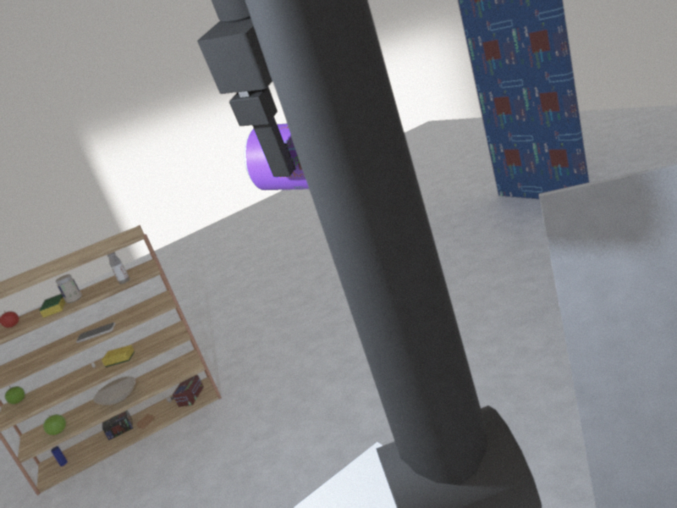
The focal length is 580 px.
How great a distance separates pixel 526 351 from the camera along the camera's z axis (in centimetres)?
207.2

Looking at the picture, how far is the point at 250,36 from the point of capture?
1.632 feet

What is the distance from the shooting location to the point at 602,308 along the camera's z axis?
3.863 ft

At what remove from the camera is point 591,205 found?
109.3 cm

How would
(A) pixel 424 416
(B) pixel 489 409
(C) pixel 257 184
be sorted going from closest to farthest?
(A) pixel 424 416 → (B) pixel 489 409 → (C) pixel 257 184

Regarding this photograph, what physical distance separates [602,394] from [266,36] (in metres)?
1.253

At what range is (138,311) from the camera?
2279 mm

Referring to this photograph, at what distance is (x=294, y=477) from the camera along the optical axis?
1.844 m

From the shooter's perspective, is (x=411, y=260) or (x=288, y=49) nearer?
(x=288, y=49)

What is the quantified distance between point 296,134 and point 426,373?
0.129 m

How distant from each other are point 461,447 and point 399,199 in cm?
13.4

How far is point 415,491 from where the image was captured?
30.0 centimetres

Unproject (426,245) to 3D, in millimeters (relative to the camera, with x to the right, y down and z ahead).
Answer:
(41, -4, 269)

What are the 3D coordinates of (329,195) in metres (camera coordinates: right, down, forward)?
(-0.004, -0.026, 0.256)

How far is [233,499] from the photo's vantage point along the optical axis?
1.836 metres

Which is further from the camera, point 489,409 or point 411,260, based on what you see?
point 489,409

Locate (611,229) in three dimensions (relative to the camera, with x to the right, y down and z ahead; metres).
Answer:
(0.525, -0.046, 1.107)

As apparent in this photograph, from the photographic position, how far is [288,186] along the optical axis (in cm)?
63.5

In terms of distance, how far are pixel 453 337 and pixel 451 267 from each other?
2.629m

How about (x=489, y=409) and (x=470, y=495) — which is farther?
(x=489, y=409)

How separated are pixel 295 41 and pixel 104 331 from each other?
7.091 feet

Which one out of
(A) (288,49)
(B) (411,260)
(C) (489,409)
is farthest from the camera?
(C) (489,409)

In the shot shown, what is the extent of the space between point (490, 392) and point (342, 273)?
5.871 ft
